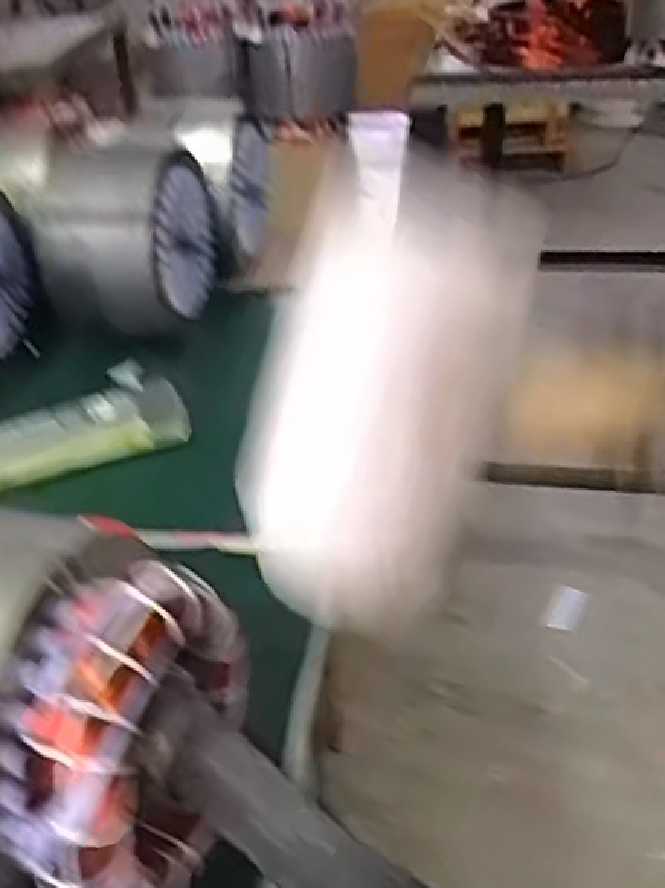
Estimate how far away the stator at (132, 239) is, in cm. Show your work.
Edges: (122, 140), (123, 336)
Actual size: about 16.9 cm
Apparent size = sqrt((123 - 122)^2 + (336 - 140)^2) = 196 px
Focal length: about 980 px
Distance from the camera = focal length * actual size / apparent size = 980 * 16.9 / 196 = 84.5 cm
